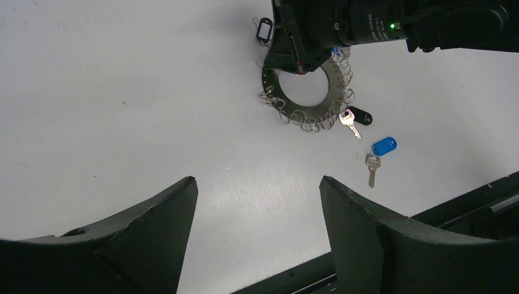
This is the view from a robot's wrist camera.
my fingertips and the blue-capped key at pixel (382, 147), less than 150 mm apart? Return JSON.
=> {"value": false}
